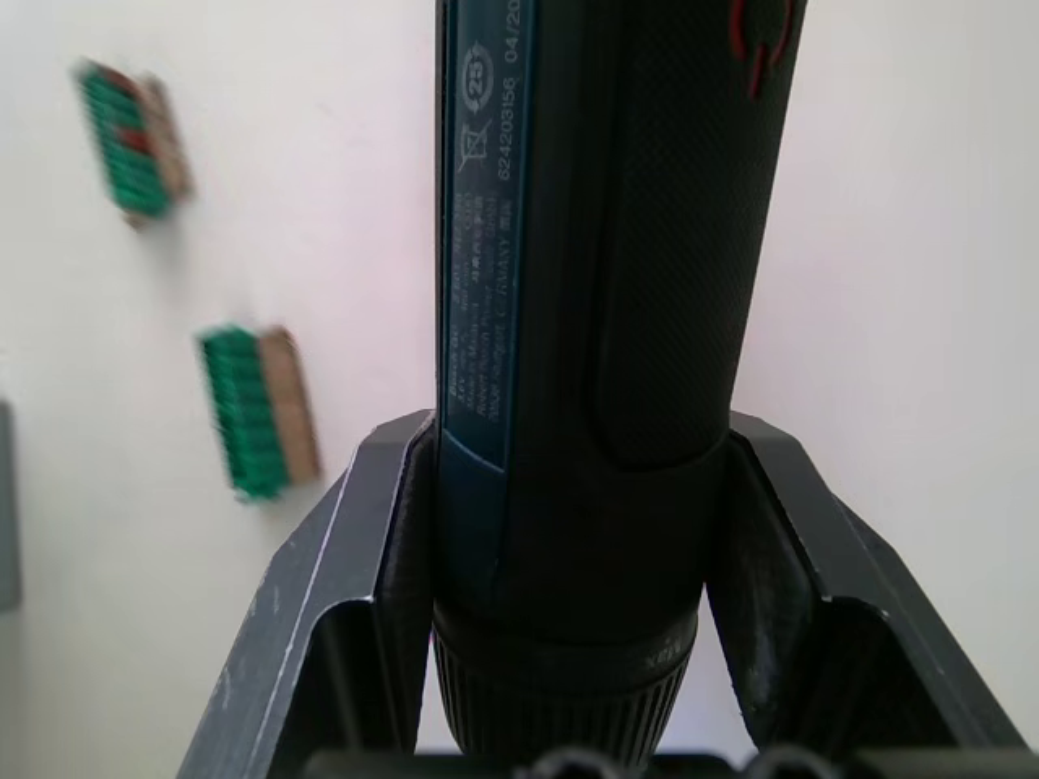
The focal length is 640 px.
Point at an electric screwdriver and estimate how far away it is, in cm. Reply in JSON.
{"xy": [611, 129], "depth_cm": 5.5}
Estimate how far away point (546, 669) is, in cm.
7.5
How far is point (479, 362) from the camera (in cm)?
6.5
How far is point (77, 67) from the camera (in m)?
0.204
